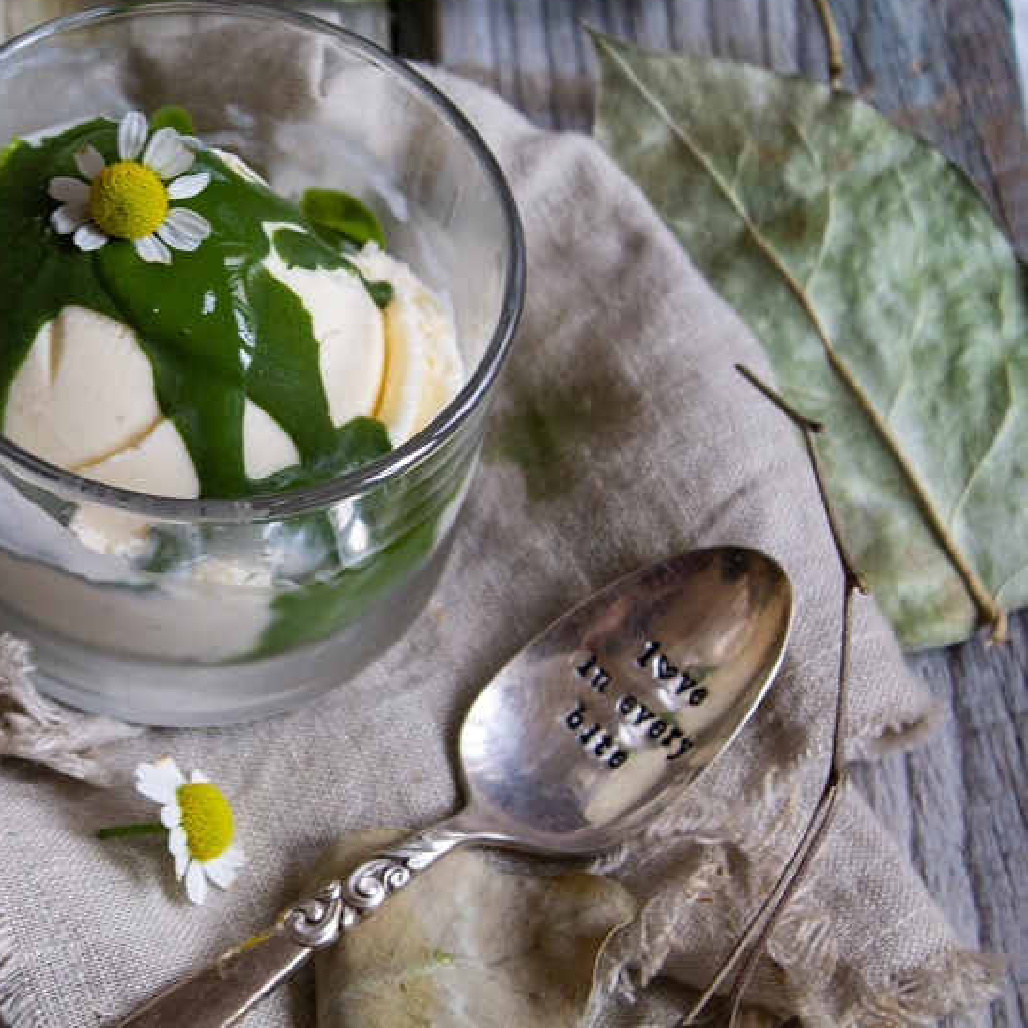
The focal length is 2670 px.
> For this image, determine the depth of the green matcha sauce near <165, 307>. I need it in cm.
34.8 centimeters from the camera.
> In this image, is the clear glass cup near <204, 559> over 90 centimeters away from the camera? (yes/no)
no
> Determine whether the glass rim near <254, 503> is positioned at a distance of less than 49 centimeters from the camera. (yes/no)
yes
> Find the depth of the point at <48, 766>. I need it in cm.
37.8 centimeters.
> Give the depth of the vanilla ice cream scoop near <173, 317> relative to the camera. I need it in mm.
348 millimeters or so.
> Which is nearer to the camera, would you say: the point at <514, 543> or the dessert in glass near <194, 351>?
That's the dessert in glass near <194, 351>.
